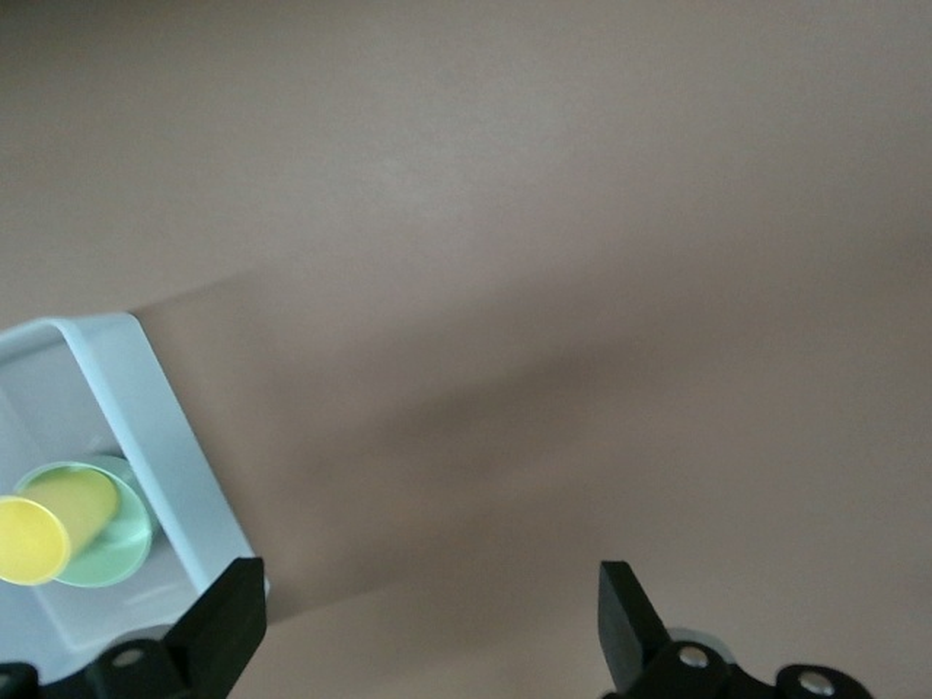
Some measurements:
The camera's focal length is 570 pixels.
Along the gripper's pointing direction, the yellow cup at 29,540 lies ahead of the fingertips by 26.2cm.
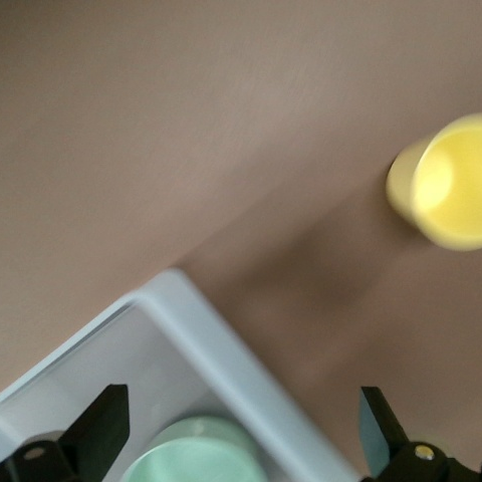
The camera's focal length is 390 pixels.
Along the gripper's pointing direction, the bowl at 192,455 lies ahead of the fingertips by 16.9cm.
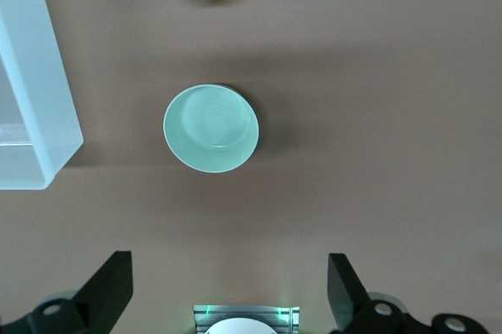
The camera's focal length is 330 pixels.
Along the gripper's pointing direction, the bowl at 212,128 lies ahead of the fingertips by 31.3cm.
